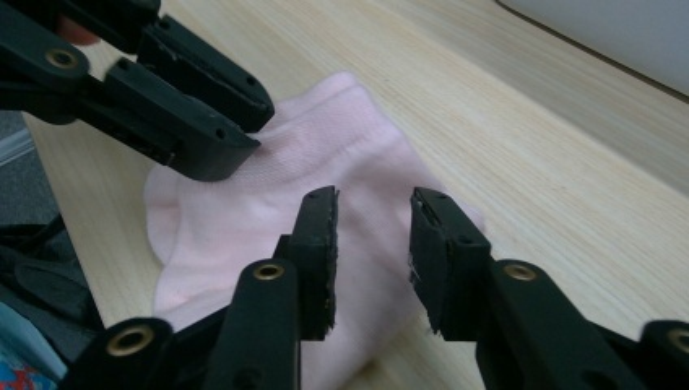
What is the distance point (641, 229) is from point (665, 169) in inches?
1.20

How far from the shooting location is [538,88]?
16.0cm

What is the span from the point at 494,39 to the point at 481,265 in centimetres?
15.7

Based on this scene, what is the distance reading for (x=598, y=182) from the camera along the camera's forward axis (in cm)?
13.4

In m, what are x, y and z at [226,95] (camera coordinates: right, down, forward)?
(-0.034, -0.029, 0.103)

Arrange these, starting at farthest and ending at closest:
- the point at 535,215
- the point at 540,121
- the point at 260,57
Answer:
the point at 260,57 > the point at 540,121 > the point at 535,215

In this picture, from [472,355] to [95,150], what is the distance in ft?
0.600

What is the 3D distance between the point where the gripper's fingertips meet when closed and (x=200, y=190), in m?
0.059

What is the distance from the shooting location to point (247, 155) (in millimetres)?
101

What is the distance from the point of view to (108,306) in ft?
0.418

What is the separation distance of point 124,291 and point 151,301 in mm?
13

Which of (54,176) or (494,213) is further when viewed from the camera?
(54,176)

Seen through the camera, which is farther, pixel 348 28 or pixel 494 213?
pixel 348 28

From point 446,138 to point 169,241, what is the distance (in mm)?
118

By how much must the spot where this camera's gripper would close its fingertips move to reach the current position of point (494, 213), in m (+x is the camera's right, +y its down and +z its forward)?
(0.048, 0.001, 0.019)

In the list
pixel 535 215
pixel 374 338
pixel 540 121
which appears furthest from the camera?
pixel 540 121

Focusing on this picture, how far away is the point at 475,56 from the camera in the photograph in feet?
0.573

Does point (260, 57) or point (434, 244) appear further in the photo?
point (260, 57)

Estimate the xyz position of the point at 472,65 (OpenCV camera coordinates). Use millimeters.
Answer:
(62, -63, 171)

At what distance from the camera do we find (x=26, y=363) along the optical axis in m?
0.162

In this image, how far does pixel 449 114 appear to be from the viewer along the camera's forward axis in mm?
157

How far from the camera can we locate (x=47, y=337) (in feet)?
0.532

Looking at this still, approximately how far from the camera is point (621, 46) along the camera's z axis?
0.154 m

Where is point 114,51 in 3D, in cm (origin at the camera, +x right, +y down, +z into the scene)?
(-13.3, -8.3, 20.3)

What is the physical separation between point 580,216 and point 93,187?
0.656ft

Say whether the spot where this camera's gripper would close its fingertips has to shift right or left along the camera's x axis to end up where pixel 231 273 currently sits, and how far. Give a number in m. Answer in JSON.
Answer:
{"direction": "left", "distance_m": 0.040}

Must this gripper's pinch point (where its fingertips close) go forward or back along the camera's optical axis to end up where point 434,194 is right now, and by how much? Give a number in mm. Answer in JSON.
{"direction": "back", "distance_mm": 28}
